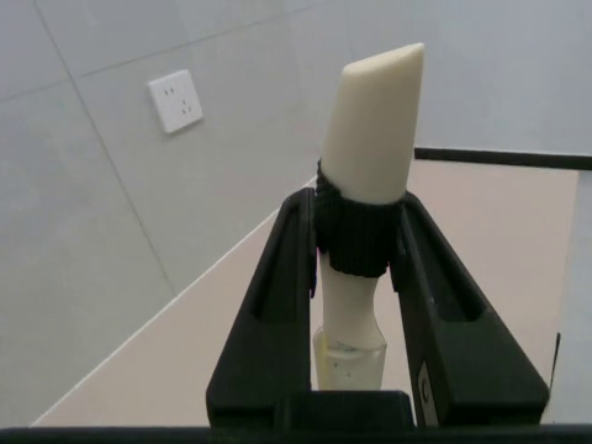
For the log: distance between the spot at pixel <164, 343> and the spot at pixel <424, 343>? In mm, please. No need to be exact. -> 651
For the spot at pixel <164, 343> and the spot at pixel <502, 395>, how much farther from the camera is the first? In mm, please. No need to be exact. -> 598
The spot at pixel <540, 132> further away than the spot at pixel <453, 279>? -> Yes
